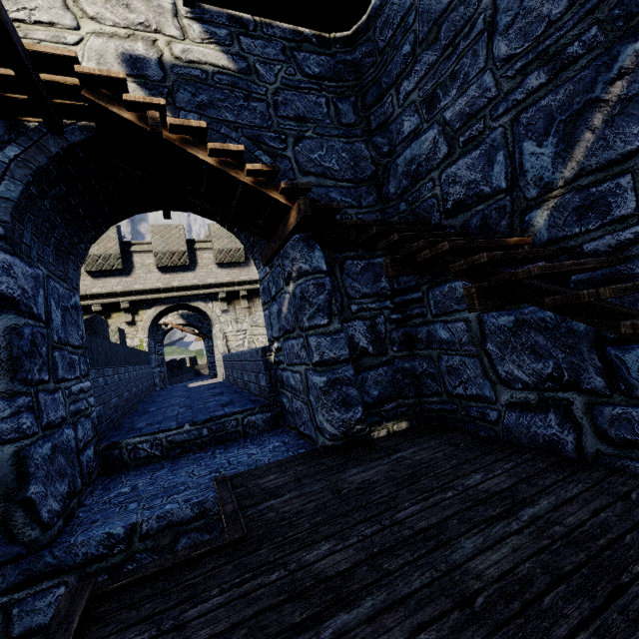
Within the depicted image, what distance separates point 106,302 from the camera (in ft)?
43.3

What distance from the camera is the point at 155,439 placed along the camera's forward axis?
16.3 feet

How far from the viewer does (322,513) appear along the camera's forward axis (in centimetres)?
268

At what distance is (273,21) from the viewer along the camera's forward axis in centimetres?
450

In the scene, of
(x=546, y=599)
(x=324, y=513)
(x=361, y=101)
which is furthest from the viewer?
(x=361, y=101)

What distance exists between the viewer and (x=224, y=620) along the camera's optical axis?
177 cm

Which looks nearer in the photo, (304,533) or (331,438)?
(304,533)

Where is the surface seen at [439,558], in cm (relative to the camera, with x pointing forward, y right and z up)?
(195, 73, -146)

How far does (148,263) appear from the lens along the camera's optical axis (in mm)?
13898

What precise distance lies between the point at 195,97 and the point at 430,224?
130 inches

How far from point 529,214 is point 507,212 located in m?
0.22

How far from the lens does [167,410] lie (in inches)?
282

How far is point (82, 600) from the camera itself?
203cm

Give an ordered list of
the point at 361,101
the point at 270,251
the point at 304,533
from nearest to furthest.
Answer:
the point at 304,533, the point at 270,251, the point at 361,101

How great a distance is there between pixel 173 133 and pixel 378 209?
2.80m

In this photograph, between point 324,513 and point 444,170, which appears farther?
point 444,170

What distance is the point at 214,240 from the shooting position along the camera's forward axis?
47.9 feet

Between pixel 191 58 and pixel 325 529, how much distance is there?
5.36 meters

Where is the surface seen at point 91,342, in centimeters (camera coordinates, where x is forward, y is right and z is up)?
(526, -375, -39)

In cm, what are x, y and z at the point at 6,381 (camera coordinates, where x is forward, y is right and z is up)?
(276, -270, -54)

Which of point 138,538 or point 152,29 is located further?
point 152,29

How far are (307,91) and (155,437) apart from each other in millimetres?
5646

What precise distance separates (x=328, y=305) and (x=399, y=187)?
78.7 inches
